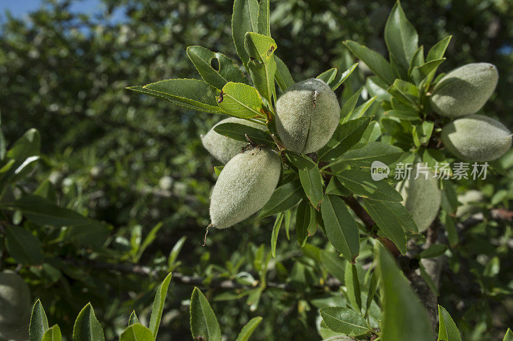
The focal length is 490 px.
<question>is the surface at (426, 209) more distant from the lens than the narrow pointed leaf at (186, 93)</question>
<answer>Yep</answer>
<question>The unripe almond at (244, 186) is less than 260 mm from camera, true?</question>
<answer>Yep</answer>
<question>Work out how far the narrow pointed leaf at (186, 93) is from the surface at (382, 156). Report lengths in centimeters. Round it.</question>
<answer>Looks like 9 cm.</answer>
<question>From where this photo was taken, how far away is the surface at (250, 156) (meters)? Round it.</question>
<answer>It's about 0.19 m away.</answer>
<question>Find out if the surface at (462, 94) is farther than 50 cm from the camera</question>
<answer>Nope</answer>
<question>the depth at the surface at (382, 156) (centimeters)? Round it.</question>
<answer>It's about 21 cm away.</answer>
